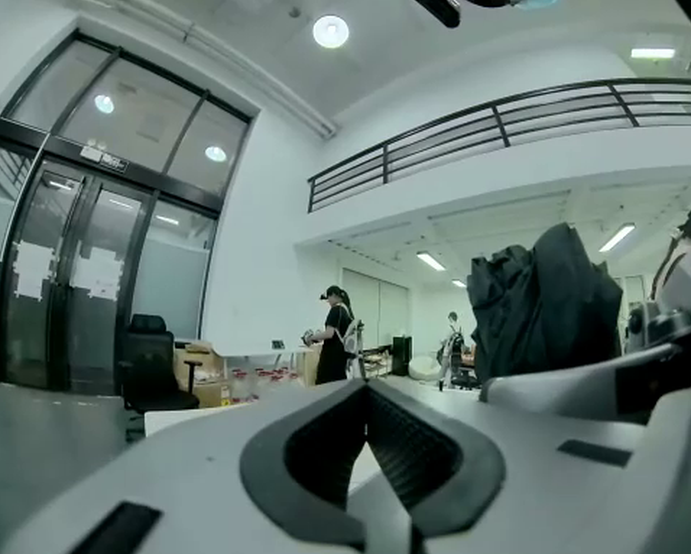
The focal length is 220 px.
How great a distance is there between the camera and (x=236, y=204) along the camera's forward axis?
9.445ft

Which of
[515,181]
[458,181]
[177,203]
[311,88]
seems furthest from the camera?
[311,88]

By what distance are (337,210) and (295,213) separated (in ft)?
3.173

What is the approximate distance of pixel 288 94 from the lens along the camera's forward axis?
3080 mm

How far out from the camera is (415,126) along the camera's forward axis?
2.603 meters

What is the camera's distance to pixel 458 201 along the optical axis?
6.535ft

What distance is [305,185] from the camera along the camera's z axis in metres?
3.801

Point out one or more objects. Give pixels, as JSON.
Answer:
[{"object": "umbrella", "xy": [548, 298]}]

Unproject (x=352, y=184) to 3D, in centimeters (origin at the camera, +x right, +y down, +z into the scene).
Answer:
(8.4, -141.6, 318.9)

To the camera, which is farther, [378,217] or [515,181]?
[378,217]

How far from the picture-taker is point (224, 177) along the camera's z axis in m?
3.035

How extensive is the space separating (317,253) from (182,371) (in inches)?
106.81

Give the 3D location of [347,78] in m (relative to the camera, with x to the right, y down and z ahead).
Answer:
(-0.038, -3.350, 2.947)

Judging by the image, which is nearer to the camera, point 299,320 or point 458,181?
point 458,181

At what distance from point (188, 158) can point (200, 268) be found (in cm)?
160.5

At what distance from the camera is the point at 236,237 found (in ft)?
9.381

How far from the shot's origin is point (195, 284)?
8.817ft

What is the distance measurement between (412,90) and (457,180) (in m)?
2.168
